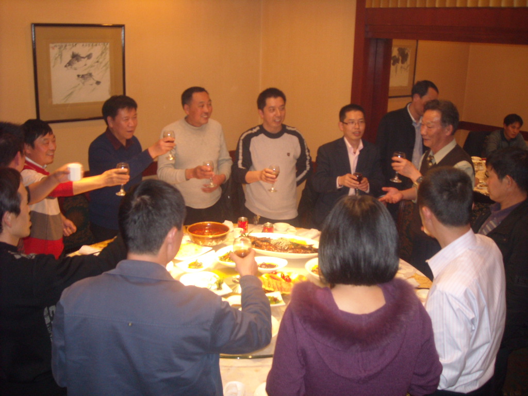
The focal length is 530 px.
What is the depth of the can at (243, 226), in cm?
351.8
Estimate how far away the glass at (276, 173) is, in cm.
327.0
